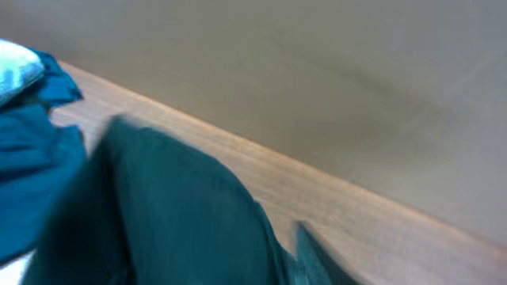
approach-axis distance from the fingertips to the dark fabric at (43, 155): 20 cm
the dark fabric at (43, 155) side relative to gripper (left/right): Left
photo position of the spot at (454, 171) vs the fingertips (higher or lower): Higher
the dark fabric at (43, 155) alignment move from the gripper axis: Left by 25 cm / down by 8 cm
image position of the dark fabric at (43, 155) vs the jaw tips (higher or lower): Higher
